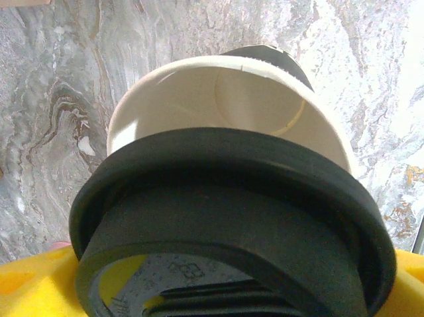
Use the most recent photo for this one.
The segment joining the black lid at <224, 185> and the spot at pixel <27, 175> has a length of 0.340 m.
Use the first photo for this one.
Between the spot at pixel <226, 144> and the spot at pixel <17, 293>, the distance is 0.060 m.
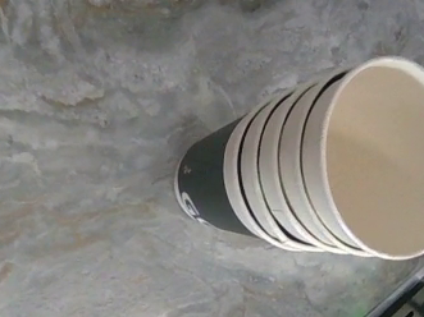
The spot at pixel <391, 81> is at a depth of 0.234 m.
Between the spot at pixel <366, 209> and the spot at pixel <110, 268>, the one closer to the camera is the spot at pixel <366, 209>.
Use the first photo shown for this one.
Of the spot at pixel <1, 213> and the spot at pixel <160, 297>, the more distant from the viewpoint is the spot at pixel <1, 213>.
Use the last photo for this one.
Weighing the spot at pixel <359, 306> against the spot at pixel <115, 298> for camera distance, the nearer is the spot at pixel <115, 298>.
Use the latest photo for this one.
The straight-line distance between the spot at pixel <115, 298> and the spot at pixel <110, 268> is 0.020 m.
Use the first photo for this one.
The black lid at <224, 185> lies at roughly 0.057 m from the camera.
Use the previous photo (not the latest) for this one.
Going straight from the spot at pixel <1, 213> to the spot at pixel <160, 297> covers 0.424 m.
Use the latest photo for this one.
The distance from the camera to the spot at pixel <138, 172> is 0.347 m.
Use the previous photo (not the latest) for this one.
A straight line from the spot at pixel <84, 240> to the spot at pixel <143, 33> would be 0.156 m long.
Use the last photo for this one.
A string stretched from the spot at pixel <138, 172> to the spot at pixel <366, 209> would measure 0.163 m.
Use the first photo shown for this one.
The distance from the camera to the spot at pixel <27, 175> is 0.309 m.
